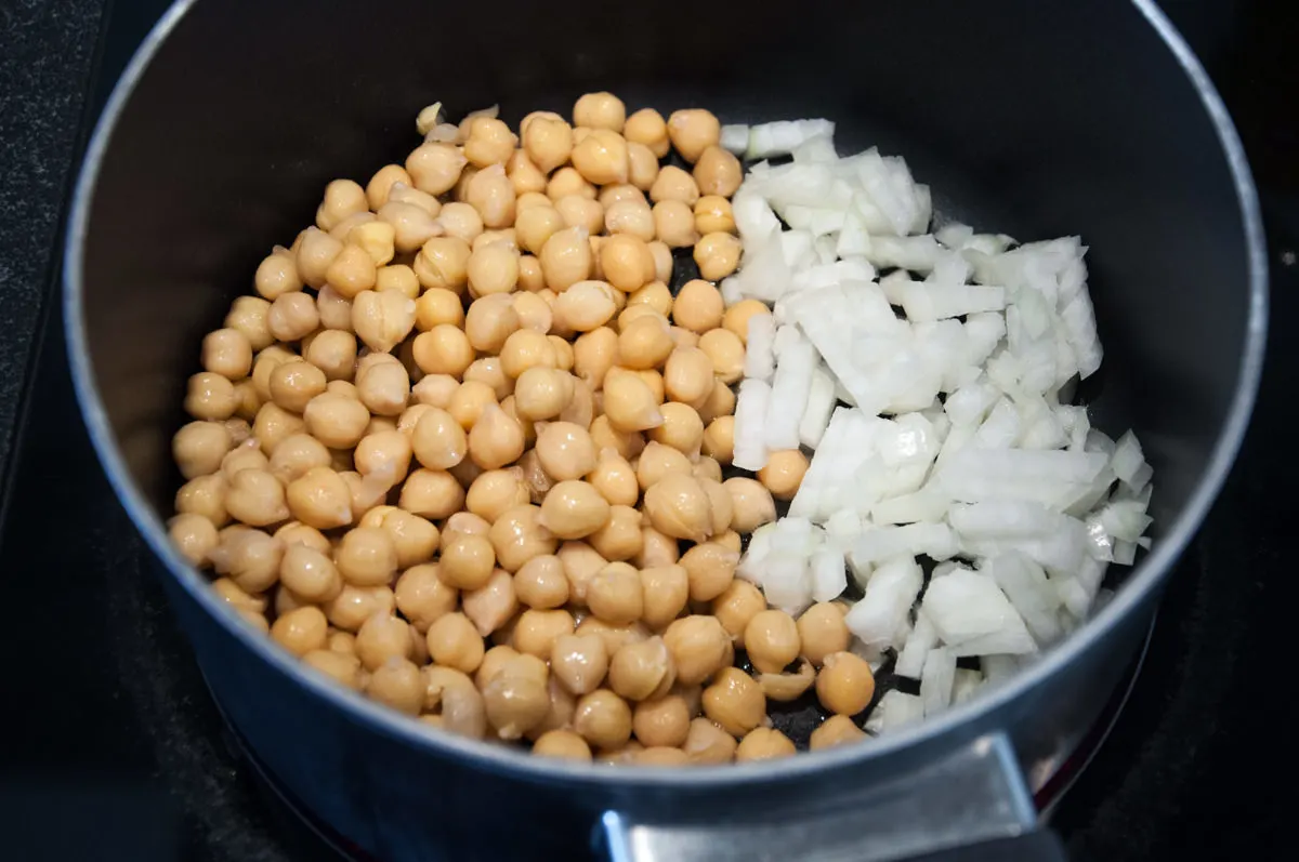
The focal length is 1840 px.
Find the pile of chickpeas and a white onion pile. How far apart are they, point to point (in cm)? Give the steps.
Pile of chickpeas: pixel (513, 451), depth ≈ 33.3 cm
White onion pile: pixel (920, 421), depth ≈ 34.1 cm
Offset across the image ≈ 7.5 cm
Depth offset = 34.1 - 33.3 = 0.8 cm
Distance = sqrt(offset across the image^2 + depth offset^2) = sqrt(7.5^2 + 0.8^2) = 7.5 cm
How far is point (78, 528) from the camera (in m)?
0.32
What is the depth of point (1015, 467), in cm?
33.0
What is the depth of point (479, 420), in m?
0.34
